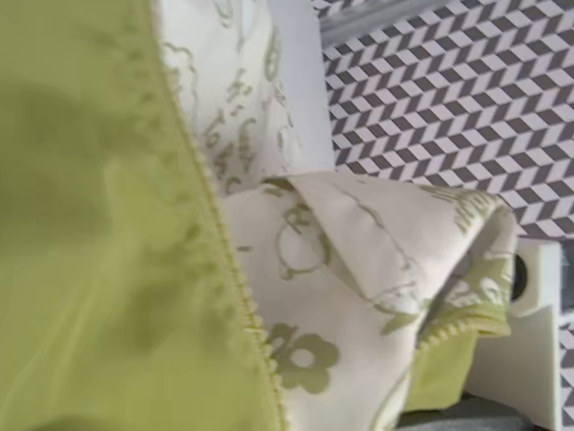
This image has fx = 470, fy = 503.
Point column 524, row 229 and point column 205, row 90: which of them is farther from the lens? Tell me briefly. Point column 524, row 229 lies farther out.
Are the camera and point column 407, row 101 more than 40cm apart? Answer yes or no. Yes
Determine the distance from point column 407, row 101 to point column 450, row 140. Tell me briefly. About 9cm apart.
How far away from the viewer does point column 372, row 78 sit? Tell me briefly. Close to 84cm.
